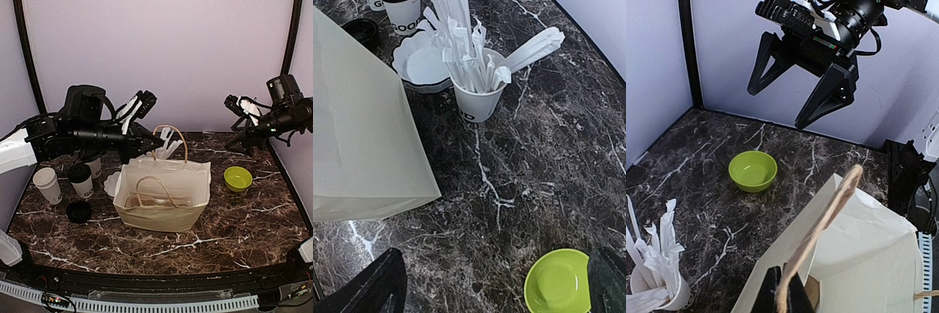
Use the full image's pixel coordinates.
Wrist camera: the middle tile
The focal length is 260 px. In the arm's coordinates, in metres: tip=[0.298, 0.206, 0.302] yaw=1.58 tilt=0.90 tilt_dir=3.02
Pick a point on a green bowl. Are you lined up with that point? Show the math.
Green bowl: pixel (558, 283)
Where the gripper would land, going straight down: (469, 251)
Offset right in the picture ≈ 0.135 m
Offset up in the picture ≈ -0.054 m
Picture right, in the arm's axes = (cos(yaw), sin(yaw)) = (cos(1.58), sin(1.58)) = (-0.009, 1.000)
Picture up, in the arm's axes = (-sin(yaw), cos(yaw)) = (-1.000, -0.009)
Move = offset right · picture right + offset up · picture up = 0.135 · (-0.009, 1.000) + (-0.054) · (-1.000, -0.009) = (0.053, 0.135) m
New position = tip + move = (0.298, 0.206) + (0.053, 0.135) = (0.351, 0.341) m
Length of the move = √(0.053² + 0.135²) = 0.145 m
Lined up (within 0.02 m)? 0.145 ≥ 0.02, so no
